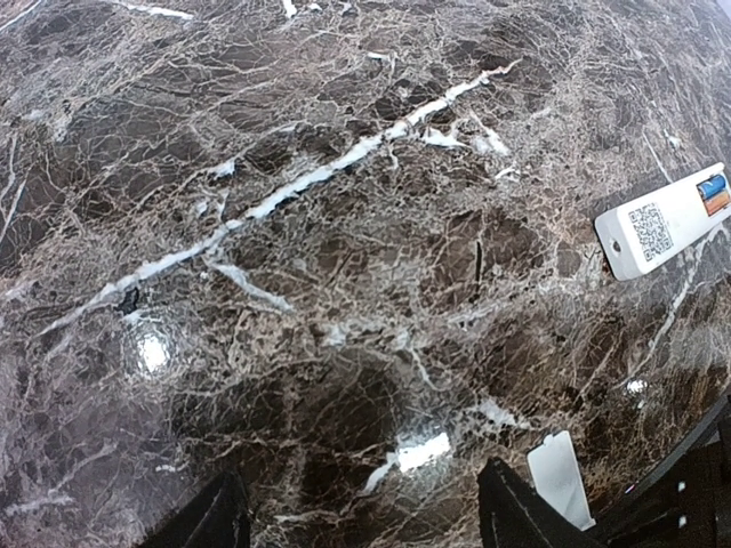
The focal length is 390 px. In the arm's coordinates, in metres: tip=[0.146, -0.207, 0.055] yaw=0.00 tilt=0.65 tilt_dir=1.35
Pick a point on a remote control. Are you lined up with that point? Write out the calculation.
Remote control: pixel (668, 223)
Where the gripper would land if it went straight down: (344, 446)
Gap right in the picture ≈ 0.167 m
Gap up in the picture ≈ 0.090 m
Picture right, in the arm's axes = (cos(yaw), sin(yaw)) = (cos(0.00), sin(0.00)) = (1.000, 0.000)
Picture up, in the arm's axes = (-sin(yaw), cos(yaw)) = (0.000, 1.000)
Move = gap right × picture right + gap up × picture up = 0.167 × (1.000, 0.000) + 0.090 × (0.000, 1.000) = (0.167, 0.090) m
New position = tip + move = (0.146, -0.207) + (0.167, 0.090) = (0.313, -0.117) m
Distance to move = √(0.167² + 0.090²) = 0.190 m
Lined up (within 0.02 m)? 0.190 ≥ 0.02, so no
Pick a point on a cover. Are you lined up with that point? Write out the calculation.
Cover: pixel (560, 477)
Where the gripper would land if it went straight down: (344, 446)
Gap right in the picture ≈ 0.098 m
Gap up in the picture ≈ -0.027 m
Picture right, in the arm's axes = (cos(yaw), sin(yaw)) = (cos(0.00), sin(0.00)) = (1.000, 0.000)
Picture up, in the arm's axes = (-sin(yaw), cos(yaw)) = (0.000, 1.000)
Move = gap right × picture right + gap up × picture up = 0.098 × (1.000, 0.000) + (-0.027) × (0.000, 1.000) = (0.098, -0.027) m
New position = tip + move = (0.146, -0.207) + (0.098, -0.027) = (0.244, -0.234) m
Distance to move = √(0.098² + (-0.027)²) = 0.102 m
Lined up (within 0.02 m)? 0.102 ≥ 0.02, so no
